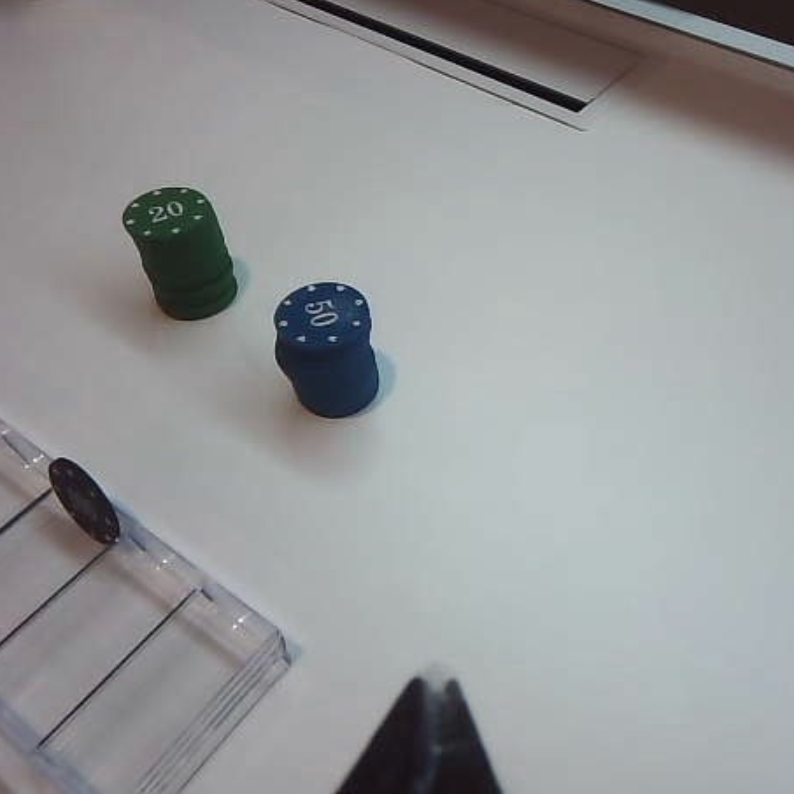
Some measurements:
So how far away from us is the black round chip near (83,496) in this picture?
[a] 12.0 in
[b] 21.7 in
a
how far sideways is the black round chip near (83,496) from the tool tip
[a] left: 6.2 in
[b] right: 6.2 in
a
